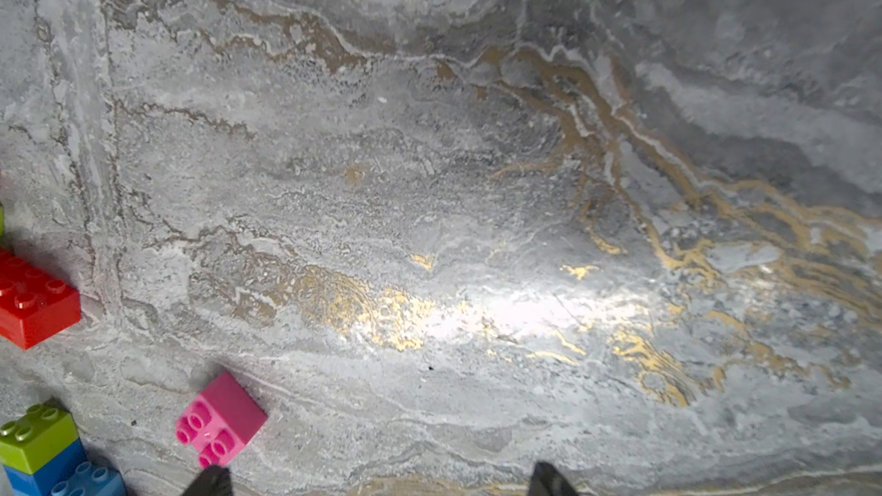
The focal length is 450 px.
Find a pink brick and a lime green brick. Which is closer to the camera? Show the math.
Pink brick: at (223, 418), depth ≈ 21.3 cm
Lime green brick: at (30, 440), depth ≈ 28.0 cm
Compare the depths: 21.3 < 28.0
Closer to the camera: pink brick
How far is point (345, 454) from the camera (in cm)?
21.4
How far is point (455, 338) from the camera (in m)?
0.172
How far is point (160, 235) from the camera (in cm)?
21.6
